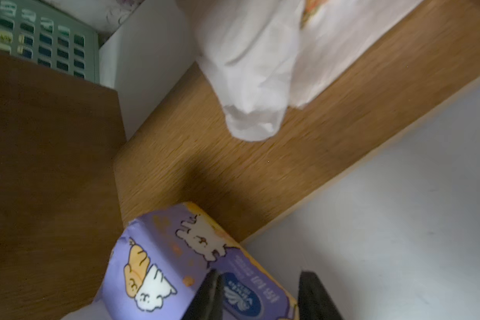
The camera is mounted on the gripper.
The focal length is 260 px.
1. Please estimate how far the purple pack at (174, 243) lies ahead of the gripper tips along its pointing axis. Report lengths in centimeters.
roughly 3.8 centimeters
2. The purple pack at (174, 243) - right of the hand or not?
no
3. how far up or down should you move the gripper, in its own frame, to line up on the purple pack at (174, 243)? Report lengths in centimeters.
down: 2.1 centimeters
